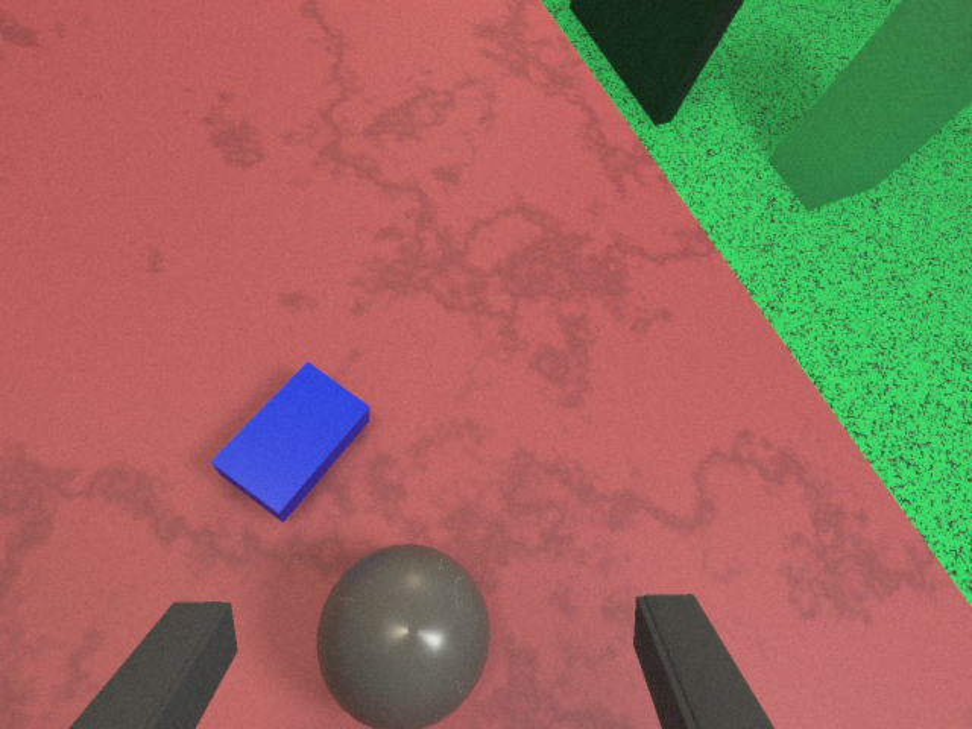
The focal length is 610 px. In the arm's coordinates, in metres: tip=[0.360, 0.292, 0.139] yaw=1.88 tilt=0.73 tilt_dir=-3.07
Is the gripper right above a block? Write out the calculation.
Block: at (292, 441)
Spot straight below the gripper: (395, 638)
Error right in the image: about -0.047 m
Error up in the image: about 0.083 m
Image right, in the arm's axes = (cos(yaw), sin(yaw)) = (cos(1.88), sin(1.88)) = (-0.304, 0.953)
Image up, in the arm's axes = (-sin(yaw), cos(yaw)) = (-0.953, -0.304)
Move = error right * image right + error up * image up = -0.047 * (-0.304, 0.953) + 0.083 * (-0.953, -0.304) = (-0.065, -0.070) m
Target = tip + move = (0.360, 0.292) + (-0.065, -0.070) = (0.295, 0.222) m
Distance to move = sqrt((-0.065)^2 + (-0.070)^2) = 0.096 m
Lined up (within 0.02 m)? 0.096 >= 0.02, so no
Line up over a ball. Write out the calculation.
Ball: at (403, 637)
Spot straight below the gripper: (395, 638)
Error right in the image: about 0.003 m
Error up in the image: about 0.000 m
Image right, in the arm's axes = (cos(yaw), sin(yaw)) = (cos(1.88), sin(1.88)) = (-0.304, 0.953)
Image up, in the arm's axes = (-sin(yaw), cos(yaw)) = (-0.953, -0.304)
Move = error right * image right + error up * image up = 0.003 * (-0.304, 0.953) + 0.000 * (-0.953, -0.304) = (-0.001, 0.003) m
Target = tip + move = (0.360, 0.292) + (-0.001, 0.003) = (0.359, 0.295) m
Distance to move = sqrt((-0.001)^2 + 0.003^2) = 0.003 m
Lined up to begin with (within 0.02 m)? 0.003 < 0.02, so yes
